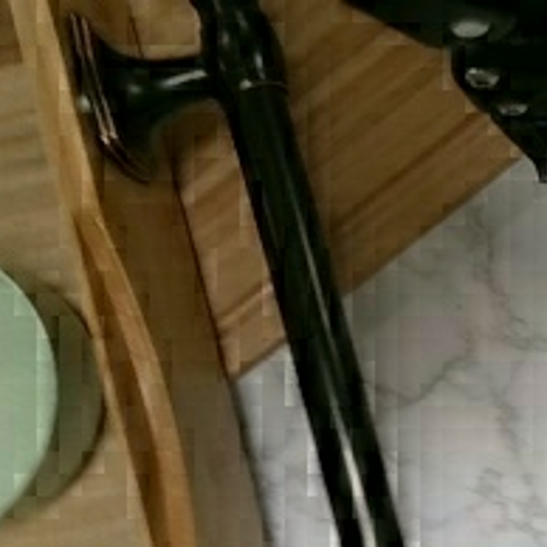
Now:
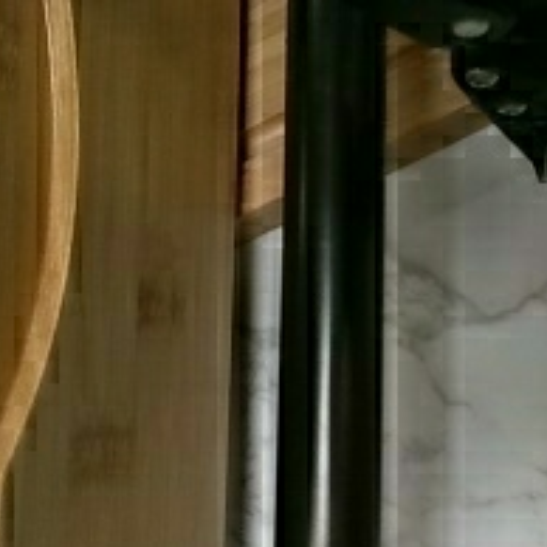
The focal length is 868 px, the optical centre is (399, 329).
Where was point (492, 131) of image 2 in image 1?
[379, 272]
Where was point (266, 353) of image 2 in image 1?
[262, 465]
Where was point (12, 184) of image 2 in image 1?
[136, 432]
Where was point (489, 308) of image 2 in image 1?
[409, 393]
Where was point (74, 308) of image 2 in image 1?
[190, 494]
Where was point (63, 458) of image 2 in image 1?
out of view
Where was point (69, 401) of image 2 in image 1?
out of view
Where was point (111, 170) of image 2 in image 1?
[175, 396]
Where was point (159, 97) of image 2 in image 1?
[176, 331]
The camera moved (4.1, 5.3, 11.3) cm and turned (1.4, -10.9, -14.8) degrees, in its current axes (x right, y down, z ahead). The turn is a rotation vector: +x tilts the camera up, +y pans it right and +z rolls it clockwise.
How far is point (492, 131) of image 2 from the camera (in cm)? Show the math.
Same point in image 1: (379, 272)
Lens distortion: small
With the camera's turn undone = (379, 272) rotated by (-1.4, 10.9, 14.8) degrees = (556, 311)
Parallax in y = 311 − 131 = 180 px
Pixels from centre = 311 − 329 = -18 px
Depth = (focal length × move down − pixels from centre × move ahead) ÷ parallax = (868 × 5.3 − (-18) × 11.3) ÷ 180 = (4600.4 − (-203.4)) ÷ 180 = 4803.8 ÷ 180 = 26.7 cm
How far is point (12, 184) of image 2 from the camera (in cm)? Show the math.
Same point in image 1: (136, 432)
Lens distortion: small
With the camera's turn undone = (136, 432) rotated by (-1.4, 10.9, 14.8) degrees = (287, 402)
Parallax in x = 287 − 12 = 275 px
Pixels from centre = 287 − 399 = -112 px
Depth = (focal length × move right − pixels from centre × move ahead) ÷ parallax = (868 × 4.1 − (-112) × 11.3) ÷ 275 = (3558.8 − (-1265.6)) ÷ 275 = 4824.4 ÷ 275 = 17.5 cm
